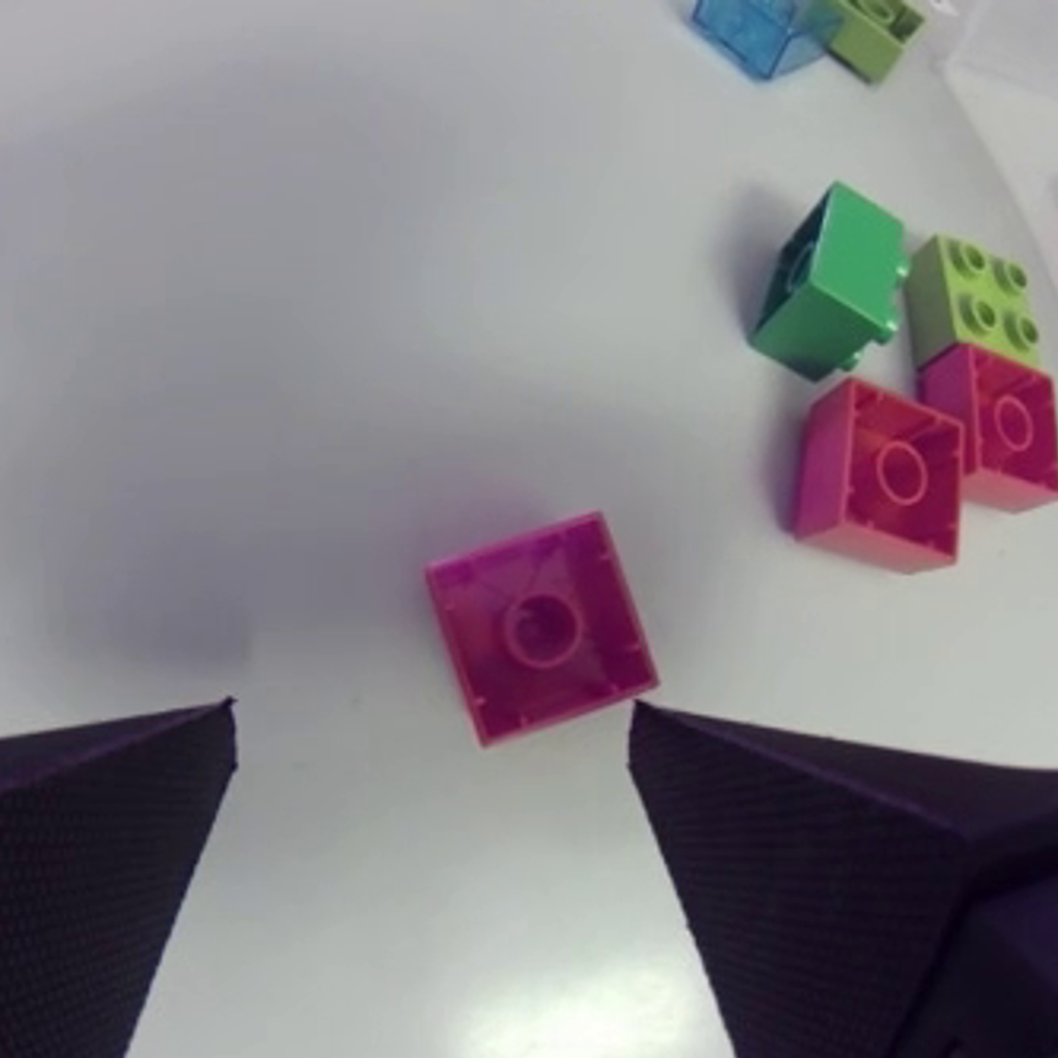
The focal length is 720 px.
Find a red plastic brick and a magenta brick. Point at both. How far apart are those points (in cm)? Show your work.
Red plastic brick: at (544, 637), depth ~ 12.1 cm
Magenta brick: at (983, 386), depth ~ 13.4 cm
Difference across the image ~ 12.3 cm
Depth difference = 13.4 - 12.1 = 1.3 cm
Straight-line distance = sqrt(difference across the image**2 + depth difference**2) = sqrt(12.3**2 + 1.3**2) = 12.4 cm
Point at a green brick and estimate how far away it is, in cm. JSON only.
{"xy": [840, 268], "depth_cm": 12.1}
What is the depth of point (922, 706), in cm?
13.7
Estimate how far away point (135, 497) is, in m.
0.144
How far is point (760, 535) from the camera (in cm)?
14.3
